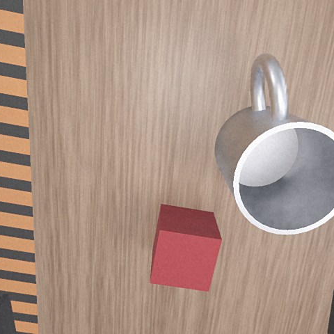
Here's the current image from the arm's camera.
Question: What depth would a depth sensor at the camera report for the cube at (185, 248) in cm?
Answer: 22.8

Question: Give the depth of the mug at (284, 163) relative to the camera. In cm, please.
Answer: 25.1

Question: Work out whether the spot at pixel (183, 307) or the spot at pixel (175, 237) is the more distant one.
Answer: spot at pixel (183, 307)

